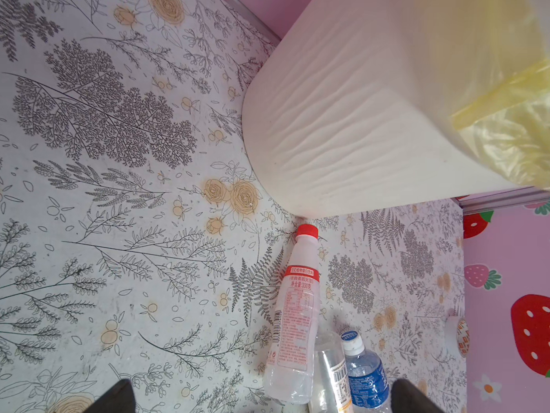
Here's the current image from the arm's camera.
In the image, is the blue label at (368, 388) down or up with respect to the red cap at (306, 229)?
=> Down.
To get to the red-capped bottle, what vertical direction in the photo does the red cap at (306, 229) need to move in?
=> Down.
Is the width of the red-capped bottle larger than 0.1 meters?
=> No.
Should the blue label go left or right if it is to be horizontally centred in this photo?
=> Left.
